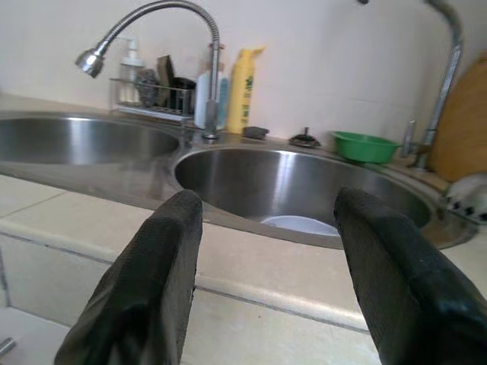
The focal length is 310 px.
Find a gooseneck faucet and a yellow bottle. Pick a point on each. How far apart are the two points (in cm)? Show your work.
Gooseneck faucet: at (90, 60), depth: about 54.2 cm
Yellow bottle: at (242, 74), depth: about 69.1 cm
Difference across the image: about 26.9 cm
Depth difference = 69.1 - 54.2 = 14.9 cm
Straight-line distance = sqrt(difference across the image^2 + depth difference^2) = sqrt(26.9^2 + 14.9^2) = 30.8 cm
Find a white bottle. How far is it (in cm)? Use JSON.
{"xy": [131, 65], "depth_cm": 74.6}
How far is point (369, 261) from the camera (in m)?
0.075
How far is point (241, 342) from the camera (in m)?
0.204
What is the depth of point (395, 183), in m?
0.523
